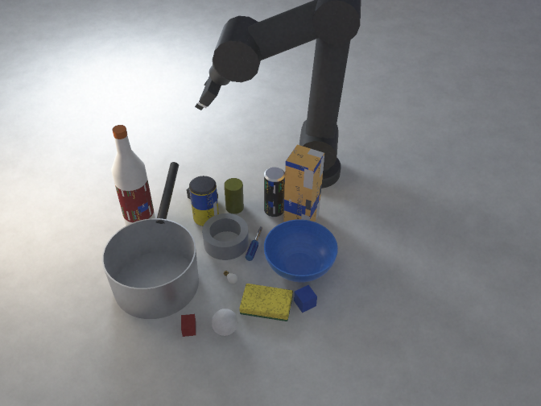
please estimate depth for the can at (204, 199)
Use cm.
Approximately 139 cm
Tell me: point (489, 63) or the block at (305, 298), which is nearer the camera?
The block at (305, 298)
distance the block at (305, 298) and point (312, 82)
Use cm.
Approximately 52 cm
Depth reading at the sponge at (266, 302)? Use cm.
Approximately 127 cm
